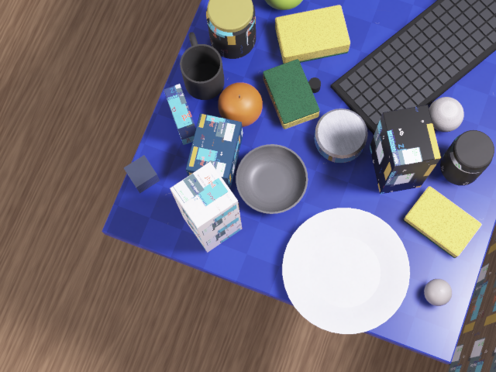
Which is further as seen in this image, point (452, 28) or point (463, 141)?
point (452, 28)

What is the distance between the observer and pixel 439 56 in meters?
1.413

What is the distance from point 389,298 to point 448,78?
1.253 feet

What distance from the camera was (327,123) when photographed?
1370 mm

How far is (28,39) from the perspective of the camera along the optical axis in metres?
2.303

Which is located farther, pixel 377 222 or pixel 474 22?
pixel 474 22

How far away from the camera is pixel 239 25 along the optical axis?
52.21 inches

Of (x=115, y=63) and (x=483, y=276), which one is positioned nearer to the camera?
(x=483, y=276)

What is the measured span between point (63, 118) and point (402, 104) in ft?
3.712

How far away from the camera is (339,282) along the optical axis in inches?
52.59

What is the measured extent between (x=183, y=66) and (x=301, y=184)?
273 mm

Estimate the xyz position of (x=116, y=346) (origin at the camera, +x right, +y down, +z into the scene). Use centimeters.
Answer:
(-32.6, 39.7, 209.2)

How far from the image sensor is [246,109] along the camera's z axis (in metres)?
1.350

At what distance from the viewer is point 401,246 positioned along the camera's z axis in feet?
4.355

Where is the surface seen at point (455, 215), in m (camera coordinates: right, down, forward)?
(0.329, 0.046, 1.337)

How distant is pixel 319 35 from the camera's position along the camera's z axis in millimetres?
1404

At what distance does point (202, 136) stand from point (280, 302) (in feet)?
2.869
